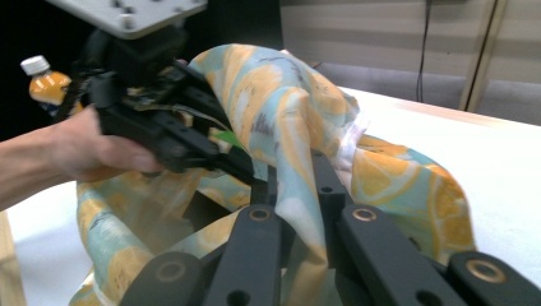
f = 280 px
**Question:** The spot at pixel (x=461, y=92) is how far from the camera?
**Answer:** About 134.3 centimeters

**Question:** is the spot at pixel (x=286, y=82) more distant from the lens than the spot at pixel (x=32, y=232)
Write 1 for yes and 0 for no.
**Answer:** 0

**Question:** Does the fabric bag located at (x=287, y=109) fall at a range of less than 20 centimeters from the camera? Write 1 for yes and 0 for no.
**Answer:** 1

**Question:** Find out if the spot at pixel (x=169, y=65) is farther than 30 centimeters from the camera
Write 1 for yes and 0 for no.
**Answer:** 0

